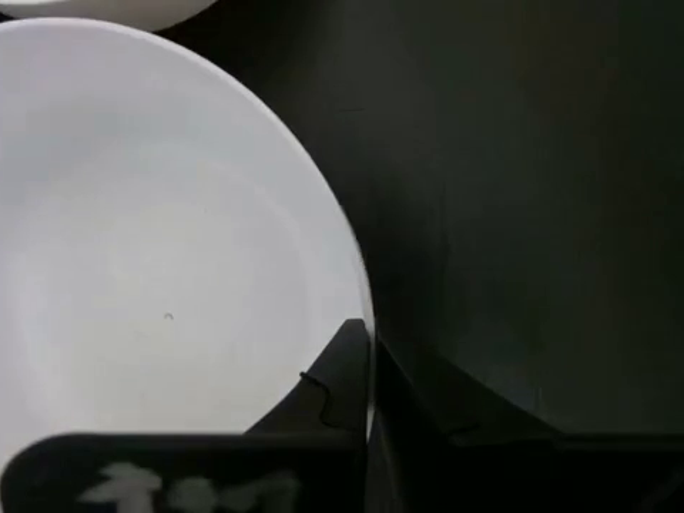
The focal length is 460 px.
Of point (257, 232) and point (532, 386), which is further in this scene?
point (532, 386)

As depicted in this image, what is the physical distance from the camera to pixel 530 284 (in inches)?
7.43

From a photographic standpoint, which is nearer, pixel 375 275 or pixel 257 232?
pixel 257 232

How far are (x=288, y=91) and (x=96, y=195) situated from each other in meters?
0.089

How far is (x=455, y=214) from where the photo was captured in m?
0.190

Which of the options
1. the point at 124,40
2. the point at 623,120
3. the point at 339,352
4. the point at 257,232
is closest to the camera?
the point at 339,352

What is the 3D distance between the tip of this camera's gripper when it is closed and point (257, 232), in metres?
0.049

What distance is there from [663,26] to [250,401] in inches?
8.04

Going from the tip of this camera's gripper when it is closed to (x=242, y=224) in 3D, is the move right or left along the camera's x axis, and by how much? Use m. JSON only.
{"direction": "left", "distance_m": 0.036}

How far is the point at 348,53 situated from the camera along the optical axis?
18.9cm

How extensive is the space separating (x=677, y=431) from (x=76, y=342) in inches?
9.04

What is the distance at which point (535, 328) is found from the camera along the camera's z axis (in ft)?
0.621

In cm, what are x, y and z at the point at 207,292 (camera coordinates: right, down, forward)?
(-4.3, 1.2, 14.4)

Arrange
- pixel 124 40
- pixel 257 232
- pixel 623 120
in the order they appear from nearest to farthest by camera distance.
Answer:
1. pixel 124 40
2. pixel 257 232
3. pixel 623 120

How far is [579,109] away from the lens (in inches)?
7.21

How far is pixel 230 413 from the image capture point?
0.141 meters

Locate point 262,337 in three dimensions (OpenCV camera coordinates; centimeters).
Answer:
(-2.4, 2.5, 14.0)

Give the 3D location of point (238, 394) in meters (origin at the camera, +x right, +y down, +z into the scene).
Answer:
(-0.032, 0.043, 0.142)

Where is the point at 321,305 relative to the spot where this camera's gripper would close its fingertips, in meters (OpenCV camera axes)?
(-0.012, -0.005, 0.021)

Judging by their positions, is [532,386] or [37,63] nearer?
[37,63]

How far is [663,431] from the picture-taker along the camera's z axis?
0.188 m

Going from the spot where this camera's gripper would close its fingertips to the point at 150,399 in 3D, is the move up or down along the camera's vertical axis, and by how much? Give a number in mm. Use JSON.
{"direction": "down", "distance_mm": 28}

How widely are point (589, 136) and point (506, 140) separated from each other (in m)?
0.031

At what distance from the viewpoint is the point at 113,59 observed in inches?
4.41

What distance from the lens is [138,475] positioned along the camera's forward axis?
0.113 ft

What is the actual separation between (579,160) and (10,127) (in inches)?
7.74

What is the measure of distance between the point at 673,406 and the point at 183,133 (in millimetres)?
209
